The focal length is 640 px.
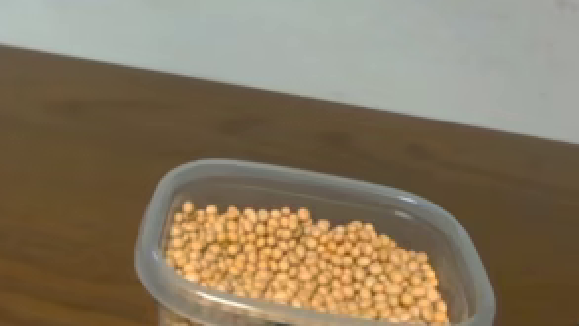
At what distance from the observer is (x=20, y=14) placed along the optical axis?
0.57 m

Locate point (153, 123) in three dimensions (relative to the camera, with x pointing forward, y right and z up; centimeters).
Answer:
(51.5, -11.2, 3.2)

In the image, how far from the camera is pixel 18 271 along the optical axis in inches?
13.40

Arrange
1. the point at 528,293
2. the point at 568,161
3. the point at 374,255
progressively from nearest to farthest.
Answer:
the point at 374,255
the point at 528,293
the point at 568,161

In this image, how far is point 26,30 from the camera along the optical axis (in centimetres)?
58.0

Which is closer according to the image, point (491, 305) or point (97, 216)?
point (491, 305)

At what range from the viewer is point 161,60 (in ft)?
1.98

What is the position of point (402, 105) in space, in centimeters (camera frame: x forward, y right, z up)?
(64.3, 10.8, 5.6)

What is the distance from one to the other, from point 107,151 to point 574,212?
1.198ft

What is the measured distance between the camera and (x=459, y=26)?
1.986 feet

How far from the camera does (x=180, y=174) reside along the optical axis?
325 millimetres

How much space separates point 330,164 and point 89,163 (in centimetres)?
18.6

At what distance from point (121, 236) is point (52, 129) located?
14.4 cm

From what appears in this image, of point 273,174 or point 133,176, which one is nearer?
point 273,174

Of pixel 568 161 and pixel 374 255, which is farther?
pixel 568 161

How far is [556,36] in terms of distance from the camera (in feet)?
2.02

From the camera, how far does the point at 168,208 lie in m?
0.30

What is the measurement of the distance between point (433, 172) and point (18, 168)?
0.32m

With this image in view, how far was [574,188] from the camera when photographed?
1.839 feet

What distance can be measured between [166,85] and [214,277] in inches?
13.20

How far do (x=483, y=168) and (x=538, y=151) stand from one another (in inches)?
3.38

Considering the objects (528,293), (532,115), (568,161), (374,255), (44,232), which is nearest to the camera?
(374,255)

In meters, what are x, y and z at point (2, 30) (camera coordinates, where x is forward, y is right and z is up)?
(0.579, -0.268, 0.124)
